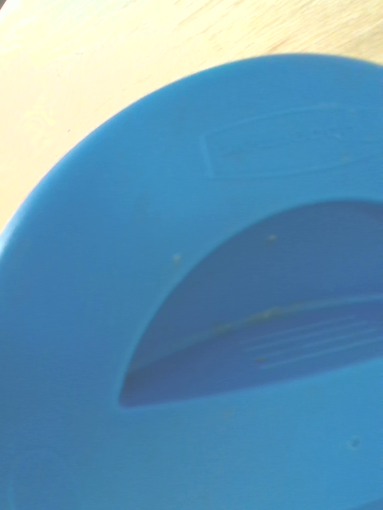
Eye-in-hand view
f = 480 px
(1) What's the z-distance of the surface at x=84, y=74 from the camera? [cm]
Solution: 47.3 cm
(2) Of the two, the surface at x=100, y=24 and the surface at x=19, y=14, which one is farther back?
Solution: The surface at x=19, y=14
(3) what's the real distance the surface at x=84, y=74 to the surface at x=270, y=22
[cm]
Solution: 22.0 cm
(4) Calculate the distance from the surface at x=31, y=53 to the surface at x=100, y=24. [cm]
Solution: 12.9 cm
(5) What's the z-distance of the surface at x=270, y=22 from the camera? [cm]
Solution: 32.2 cm
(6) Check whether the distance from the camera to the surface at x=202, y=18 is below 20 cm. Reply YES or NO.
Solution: NO
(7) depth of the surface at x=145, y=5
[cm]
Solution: 39.4 cm
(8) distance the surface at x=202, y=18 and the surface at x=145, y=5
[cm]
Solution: 6.4 cm
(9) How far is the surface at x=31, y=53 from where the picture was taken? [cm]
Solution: 52.9 cm
